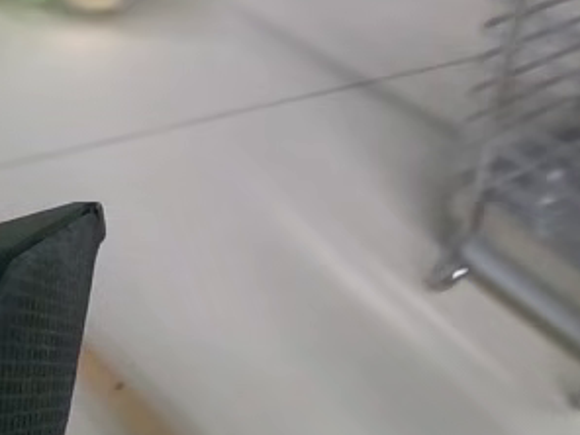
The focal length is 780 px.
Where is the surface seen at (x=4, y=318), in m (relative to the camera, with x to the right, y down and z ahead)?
(-0.026, 0.009, 0.072)

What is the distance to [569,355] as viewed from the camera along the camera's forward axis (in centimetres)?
21.6

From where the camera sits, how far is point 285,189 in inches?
10.63

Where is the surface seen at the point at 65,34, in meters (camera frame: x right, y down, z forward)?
(-0.105, -0.086, 0.359)

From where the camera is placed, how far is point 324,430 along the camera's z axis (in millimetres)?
192

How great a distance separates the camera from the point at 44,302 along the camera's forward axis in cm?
8.2

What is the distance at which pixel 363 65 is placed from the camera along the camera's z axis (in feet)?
1.127

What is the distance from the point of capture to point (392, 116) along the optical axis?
1.015 feet

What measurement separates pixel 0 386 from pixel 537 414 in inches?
6.31

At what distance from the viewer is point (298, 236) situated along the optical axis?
0.828 feet

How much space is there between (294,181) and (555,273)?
99mm

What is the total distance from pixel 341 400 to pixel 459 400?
0.031 m

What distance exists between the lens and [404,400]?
201 millimetres

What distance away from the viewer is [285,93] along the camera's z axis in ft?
1.052

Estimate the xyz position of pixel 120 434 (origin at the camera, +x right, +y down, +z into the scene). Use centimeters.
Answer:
(-4.0, 5.1, 18.7)
